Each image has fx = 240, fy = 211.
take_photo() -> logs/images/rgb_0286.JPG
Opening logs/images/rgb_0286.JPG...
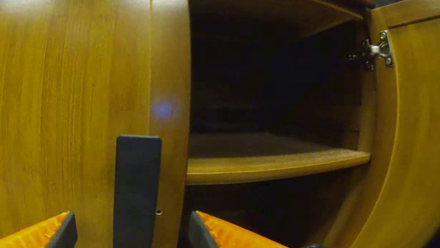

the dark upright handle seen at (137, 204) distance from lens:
14.6 centimeters
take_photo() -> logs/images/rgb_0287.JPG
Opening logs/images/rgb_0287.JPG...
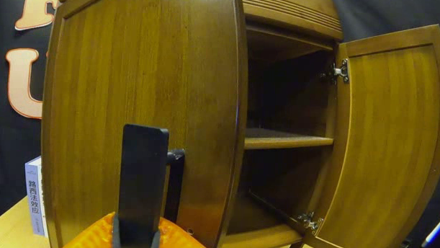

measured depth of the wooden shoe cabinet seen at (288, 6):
38.3 centimeters
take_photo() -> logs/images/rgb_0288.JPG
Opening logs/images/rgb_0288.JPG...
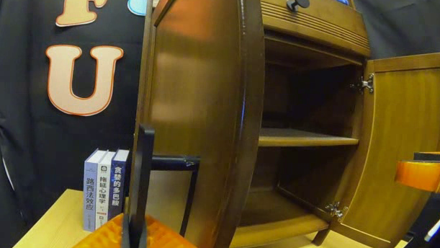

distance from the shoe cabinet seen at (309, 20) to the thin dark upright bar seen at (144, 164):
48.4 centimeters
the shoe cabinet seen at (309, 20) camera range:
43.3 centimeters
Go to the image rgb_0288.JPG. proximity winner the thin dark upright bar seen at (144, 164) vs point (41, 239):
the thin dark upright bar seen at (144, 164)
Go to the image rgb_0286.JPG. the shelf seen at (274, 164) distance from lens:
24.7 centimeters
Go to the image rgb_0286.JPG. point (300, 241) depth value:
41.1 centimeters
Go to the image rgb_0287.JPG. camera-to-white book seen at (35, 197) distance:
42.2 centimeters
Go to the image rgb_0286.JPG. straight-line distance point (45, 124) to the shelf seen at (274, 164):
22.9 centimeters
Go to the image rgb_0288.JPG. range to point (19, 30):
62.4 centimeters
